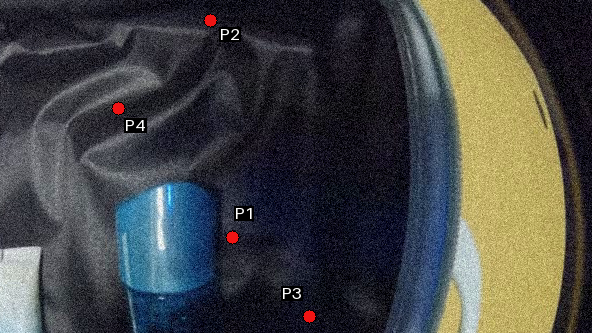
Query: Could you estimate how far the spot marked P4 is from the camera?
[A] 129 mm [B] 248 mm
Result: [A]
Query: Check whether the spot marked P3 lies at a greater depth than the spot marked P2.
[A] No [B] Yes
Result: [A]
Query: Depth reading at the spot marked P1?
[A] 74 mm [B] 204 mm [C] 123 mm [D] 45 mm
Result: [C]
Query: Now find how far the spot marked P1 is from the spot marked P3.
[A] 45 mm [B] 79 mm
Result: [A]
